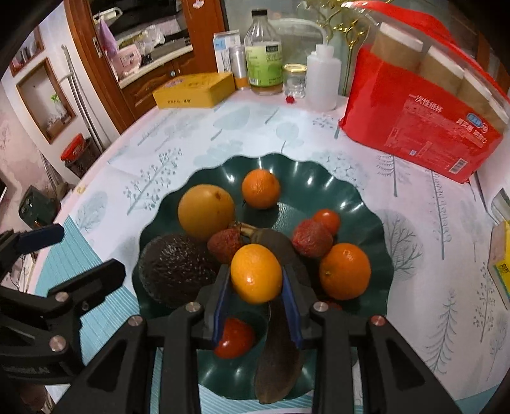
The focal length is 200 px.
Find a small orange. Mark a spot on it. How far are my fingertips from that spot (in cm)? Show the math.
Where the fingertips would meet: at (257, 272), depth ≈ 12.9 cm
Small orange: at (261, 186), depth ≈ 17.9 cm
Ahead = object depth − fingertip depth = 17.9 − 12.9 = 5.0 cm
Right of the fingertips ≈ 0.4 cm
Down from the fingertips ≈ -6.7 cm
Straight-line distance = √(ahead² + right² + down²) = √(5.0² + 0.4² + (-6.7)²) = 8.4 cm
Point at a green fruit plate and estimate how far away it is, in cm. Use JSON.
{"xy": [309, 189], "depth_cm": 19.8}
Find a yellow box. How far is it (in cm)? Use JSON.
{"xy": [200, 89], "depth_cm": 30.8}
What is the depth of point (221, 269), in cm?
11.1
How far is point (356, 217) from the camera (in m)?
0.172
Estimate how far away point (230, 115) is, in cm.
31.6
